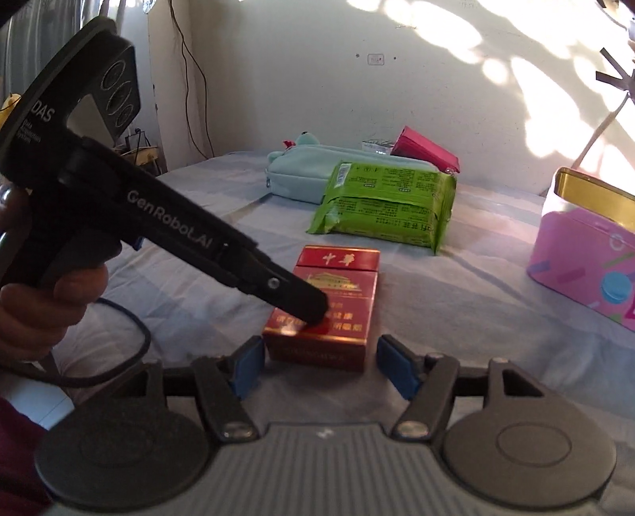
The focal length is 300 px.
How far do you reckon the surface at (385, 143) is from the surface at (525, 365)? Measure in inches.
16.9
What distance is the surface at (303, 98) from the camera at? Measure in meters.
0.564
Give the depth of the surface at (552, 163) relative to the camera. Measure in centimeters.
36.8
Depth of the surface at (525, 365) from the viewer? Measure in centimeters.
13.3
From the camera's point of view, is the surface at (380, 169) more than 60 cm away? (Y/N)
N
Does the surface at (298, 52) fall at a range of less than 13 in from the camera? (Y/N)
N
